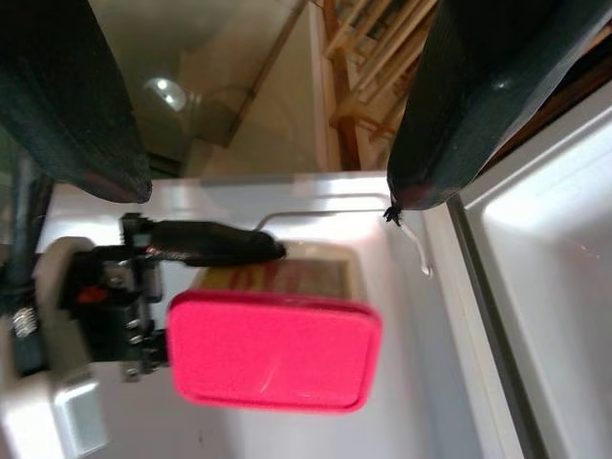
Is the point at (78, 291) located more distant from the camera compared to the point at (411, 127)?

Yes

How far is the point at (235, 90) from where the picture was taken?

~96.3 cm

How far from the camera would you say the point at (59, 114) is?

~6.4 cm

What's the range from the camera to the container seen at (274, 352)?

~17.2 cm

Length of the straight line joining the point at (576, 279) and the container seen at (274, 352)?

~35.1 cm

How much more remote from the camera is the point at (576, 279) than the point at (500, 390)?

~11.8 cm

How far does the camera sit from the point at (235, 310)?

~16.5 cm

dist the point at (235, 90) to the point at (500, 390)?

~88.6 cm

